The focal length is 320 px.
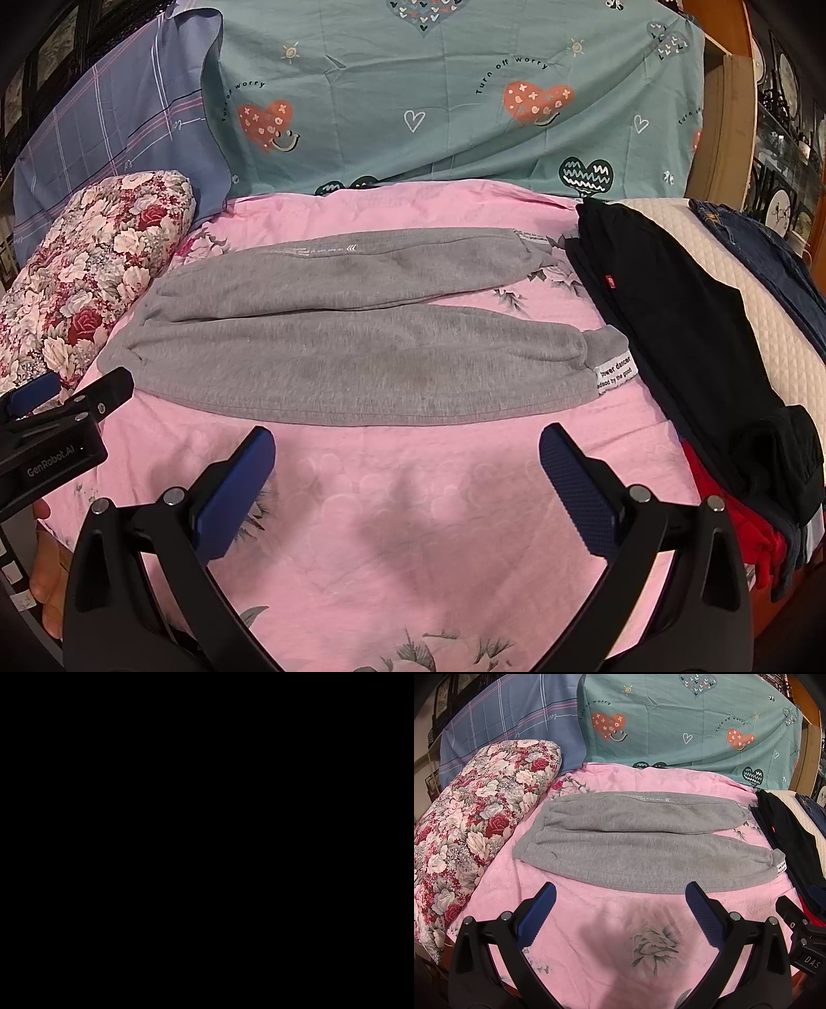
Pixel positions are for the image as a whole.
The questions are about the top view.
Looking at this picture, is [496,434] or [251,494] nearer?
[251,494]

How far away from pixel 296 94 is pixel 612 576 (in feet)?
2.557

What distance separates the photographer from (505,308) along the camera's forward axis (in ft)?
1.354

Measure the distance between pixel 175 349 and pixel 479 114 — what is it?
0.683 metres

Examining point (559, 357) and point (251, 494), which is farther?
point (559, 357)

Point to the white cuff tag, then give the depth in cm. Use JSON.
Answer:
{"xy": [615, 374], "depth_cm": 29.3}

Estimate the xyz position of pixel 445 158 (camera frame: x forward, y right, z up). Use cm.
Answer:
(59.1, 7.8, 37.8)

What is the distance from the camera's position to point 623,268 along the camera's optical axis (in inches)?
15.37

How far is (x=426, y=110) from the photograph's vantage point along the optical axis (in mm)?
534

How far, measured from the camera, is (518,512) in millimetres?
218

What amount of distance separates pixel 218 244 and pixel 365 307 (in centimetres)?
39.9

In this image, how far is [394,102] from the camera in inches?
20.66

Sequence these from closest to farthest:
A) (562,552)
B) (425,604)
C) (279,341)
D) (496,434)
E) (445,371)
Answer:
1. (425,604)
2. (562,552)
3. (496,434)
4. (445,371)
5. (279,341)

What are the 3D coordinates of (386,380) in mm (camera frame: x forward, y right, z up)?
(313, -24, -43)

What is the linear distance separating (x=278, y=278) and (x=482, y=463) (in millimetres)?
370

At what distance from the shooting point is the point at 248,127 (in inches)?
21.97

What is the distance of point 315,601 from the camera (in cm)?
15.9

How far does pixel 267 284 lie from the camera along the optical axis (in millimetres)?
406
